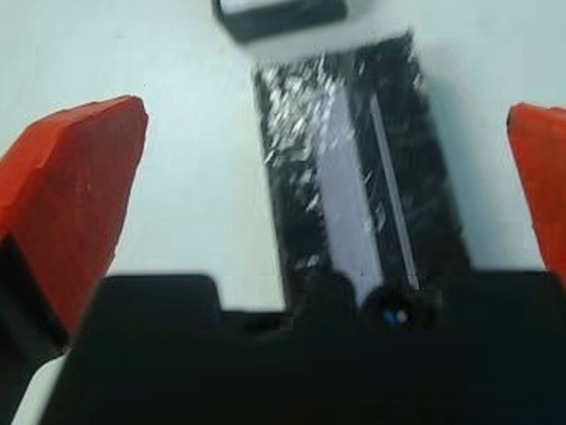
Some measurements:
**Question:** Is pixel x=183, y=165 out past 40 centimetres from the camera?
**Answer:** No.

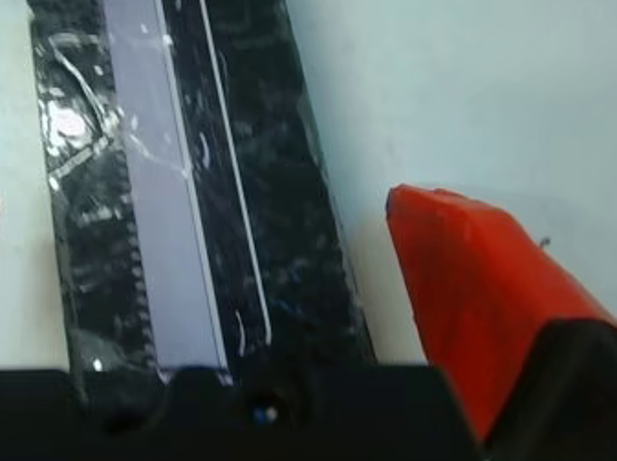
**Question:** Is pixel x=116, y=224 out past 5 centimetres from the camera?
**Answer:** Yes.

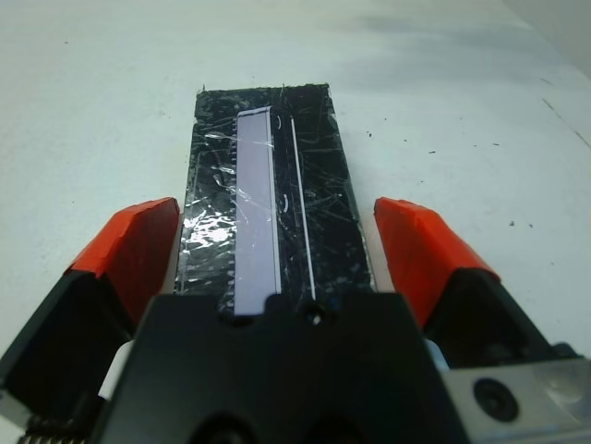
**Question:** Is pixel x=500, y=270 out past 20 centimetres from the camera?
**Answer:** No.

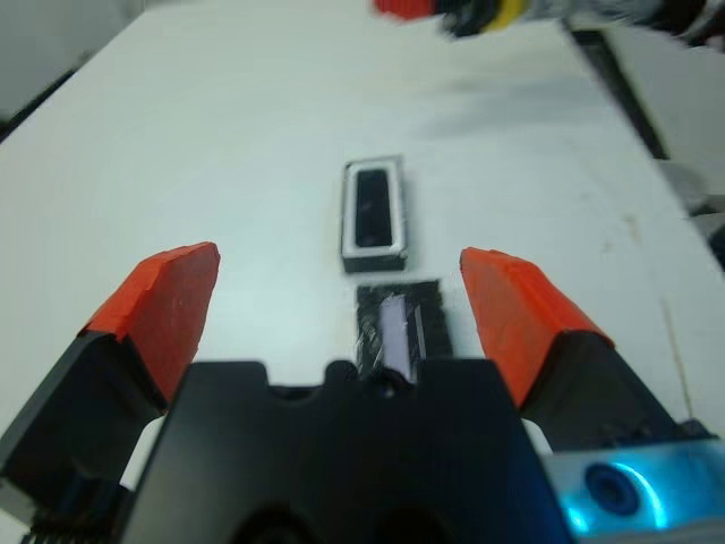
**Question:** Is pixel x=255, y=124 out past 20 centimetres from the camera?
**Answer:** Yes.

